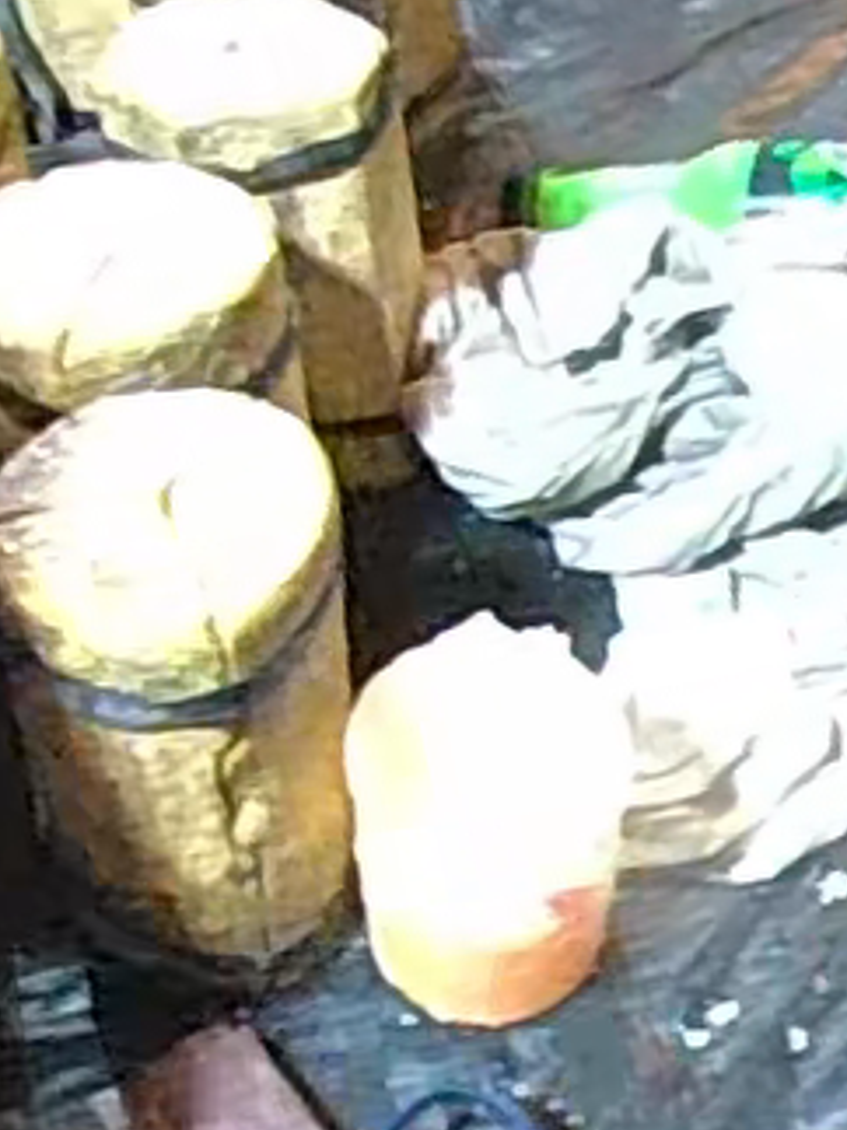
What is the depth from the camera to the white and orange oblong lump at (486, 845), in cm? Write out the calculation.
Edges: (486, 612), (486, 1029)
Physical size parallel to the image plane: about 11.6 cm
Size in pixels = 1029 - 612 = 417 px
Focal length: about 2040 px
Depth = focal length * physical size / size in pixels = 2040 * 11.6 / 417 = 56.7 cm
